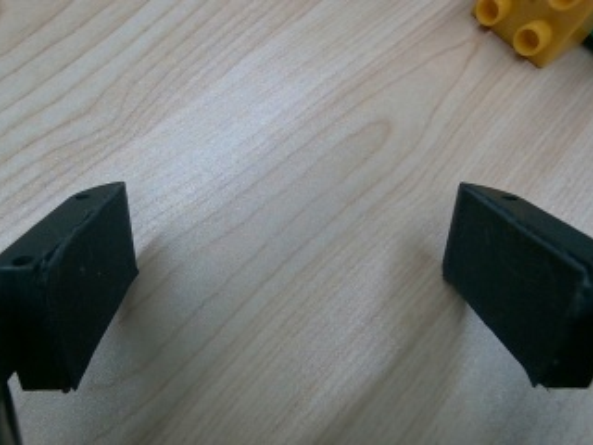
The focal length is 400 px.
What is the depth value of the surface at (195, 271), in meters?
Around 0.099 meters

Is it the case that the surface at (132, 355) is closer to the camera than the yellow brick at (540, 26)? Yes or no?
Yes

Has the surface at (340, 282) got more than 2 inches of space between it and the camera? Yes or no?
Yes

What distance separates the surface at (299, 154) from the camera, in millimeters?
Around 115 millimeters

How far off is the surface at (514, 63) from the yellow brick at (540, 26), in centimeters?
Around 1.3 centimeters

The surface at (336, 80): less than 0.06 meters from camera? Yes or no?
No

